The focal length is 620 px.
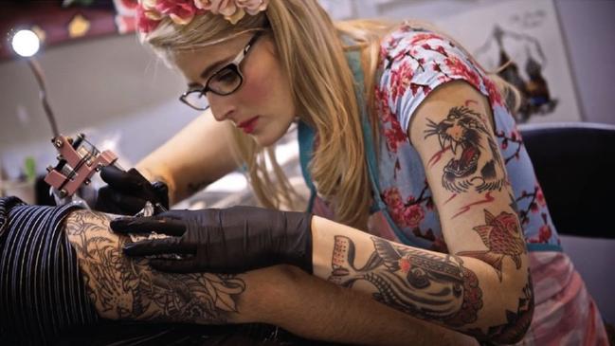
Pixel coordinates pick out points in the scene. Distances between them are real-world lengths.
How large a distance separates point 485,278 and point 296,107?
1.73 feet

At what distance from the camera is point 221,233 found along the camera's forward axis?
0.89 meters

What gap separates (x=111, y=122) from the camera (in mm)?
2576

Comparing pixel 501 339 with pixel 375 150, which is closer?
pixel 501 339

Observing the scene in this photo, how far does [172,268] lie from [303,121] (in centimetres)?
57

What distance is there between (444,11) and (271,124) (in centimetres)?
107

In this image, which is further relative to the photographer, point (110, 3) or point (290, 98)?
point (110, 3)

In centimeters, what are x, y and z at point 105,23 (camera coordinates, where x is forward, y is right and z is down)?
(247, -80, -59)

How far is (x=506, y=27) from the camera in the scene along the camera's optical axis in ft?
6.57

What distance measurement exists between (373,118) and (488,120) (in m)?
0.24

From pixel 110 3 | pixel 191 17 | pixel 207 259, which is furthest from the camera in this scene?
pixel 110 3

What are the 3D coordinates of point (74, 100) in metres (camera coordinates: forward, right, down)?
(2.61, -0.98, -0.31)

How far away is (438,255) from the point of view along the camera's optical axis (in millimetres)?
958

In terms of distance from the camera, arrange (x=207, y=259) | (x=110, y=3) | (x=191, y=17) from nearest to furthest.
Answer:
(x=207, y=259), (x=191, y=17), (x=110, y=3)

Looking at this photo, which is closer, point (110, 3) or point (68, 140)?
point (68, 140)

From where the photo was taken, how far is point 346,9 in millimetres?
2258

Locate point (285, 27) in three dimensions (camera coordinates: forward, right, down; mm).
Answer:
(1170, -41, -272)

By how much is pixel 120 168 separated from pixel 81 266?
0.29 metres

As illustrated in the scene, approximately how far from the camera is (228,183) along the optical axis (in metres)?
2.10

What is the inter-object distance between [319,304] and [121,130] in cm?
181

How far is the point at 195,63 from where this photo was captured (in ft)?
3.89

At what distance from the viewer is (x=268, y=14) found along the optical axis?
1.17 metres

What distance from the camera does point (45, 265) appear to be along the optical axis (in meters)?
0.85
